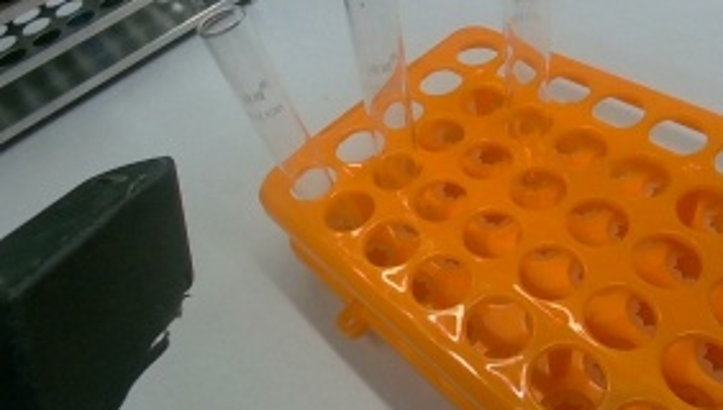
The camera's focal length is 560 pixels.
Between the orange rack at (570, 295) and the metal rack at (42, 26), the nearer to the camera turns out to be the orange rack.
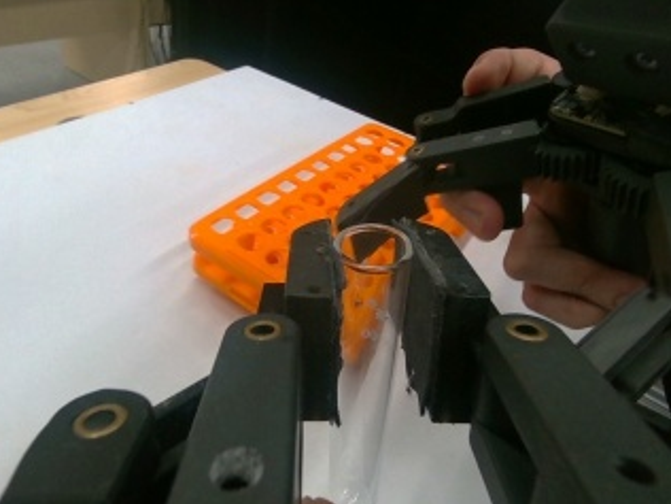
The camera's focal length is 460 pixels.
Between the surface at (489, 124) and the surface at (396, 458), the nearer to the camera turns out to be the surface at (489, 124).
